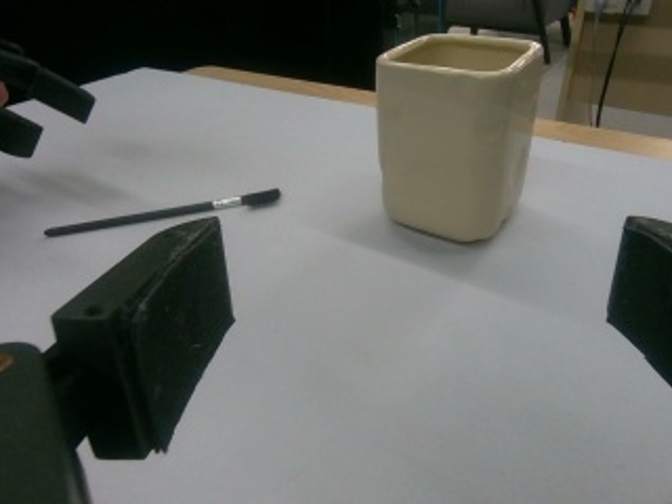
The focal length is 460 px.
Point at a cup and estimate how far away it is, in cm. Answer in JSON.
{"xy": [458, 131], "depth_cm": 24.7}
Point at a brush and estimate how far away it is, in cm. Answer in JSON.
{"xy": [158, 217], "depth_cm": 33.4}
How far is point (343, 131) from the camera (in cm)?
45.6
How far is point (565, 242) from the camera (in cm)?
29.3
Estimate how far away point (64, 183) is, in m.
0.386
